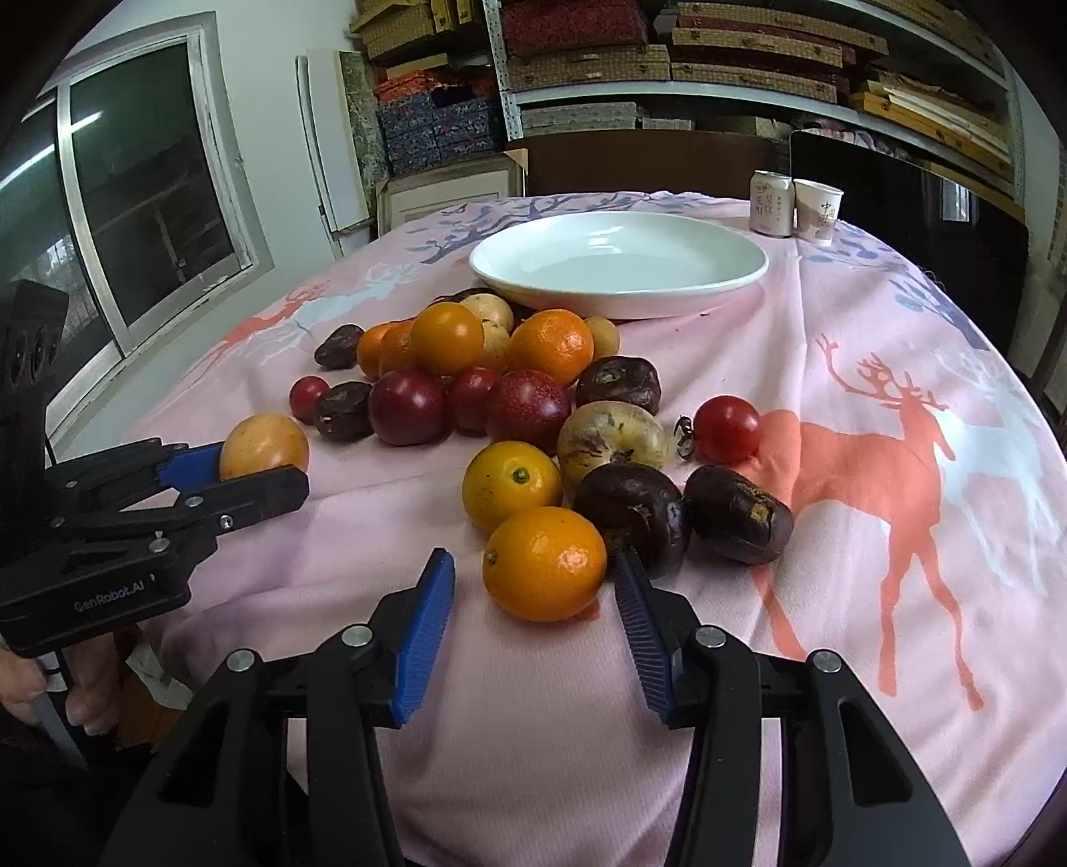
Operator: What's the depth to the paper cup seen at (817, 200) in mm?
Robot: 357 millimetres.
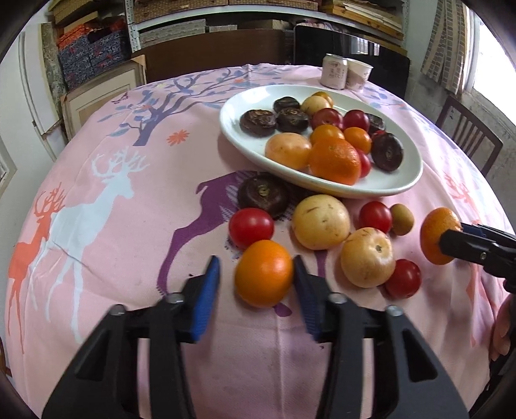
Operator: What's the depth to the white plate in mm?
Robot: 175 millimetres.
